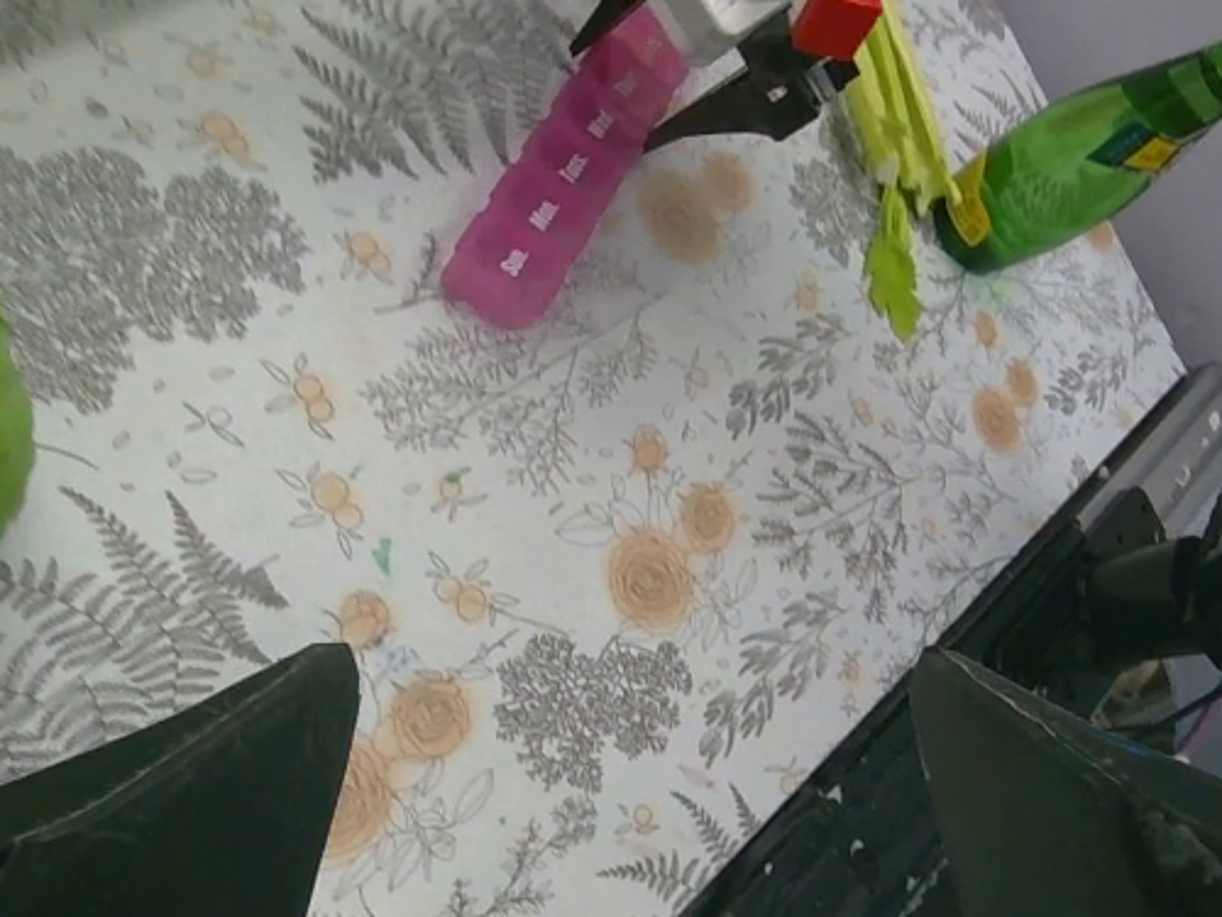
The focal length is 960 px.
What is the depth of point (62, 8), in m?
0.306
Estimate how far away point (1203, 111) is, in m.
0.446
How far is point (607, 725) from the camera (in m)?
0.357
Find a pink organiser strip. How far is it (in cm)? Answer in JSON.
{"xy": [519, 250], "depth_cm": 35.7}
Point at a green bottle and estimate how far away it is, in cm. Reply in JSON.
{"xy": [1083, 155], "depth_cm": 47.3}
